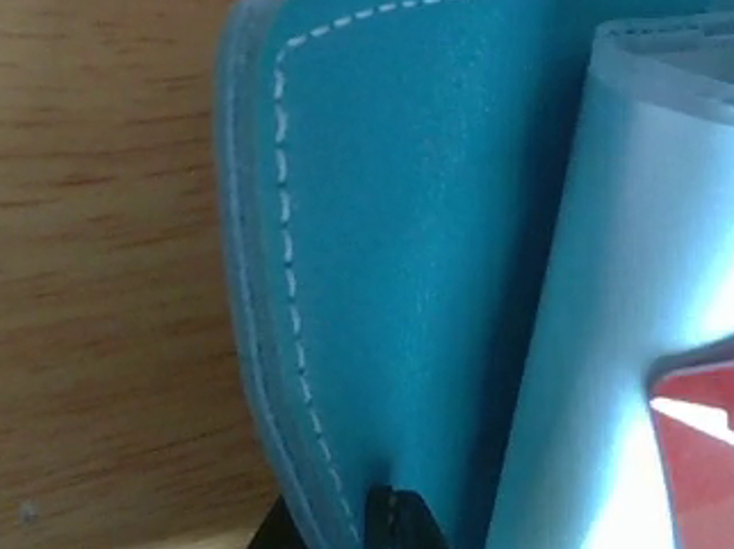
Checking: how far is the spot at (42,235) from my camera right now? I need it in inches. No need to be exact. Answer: 3 inches
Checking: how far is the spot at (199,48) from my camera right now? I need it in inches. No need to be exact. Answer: 3 inches
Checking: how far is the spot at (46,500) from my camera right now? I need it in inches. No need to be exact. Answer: 3 inches
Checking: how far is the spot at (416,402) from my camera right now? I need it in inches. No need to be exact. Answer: 3 inches
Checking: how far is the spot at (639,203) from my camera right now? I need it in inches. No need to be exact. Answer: 3 inches
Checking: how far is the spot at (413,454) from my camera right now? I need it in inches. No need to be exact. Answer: 4 inches
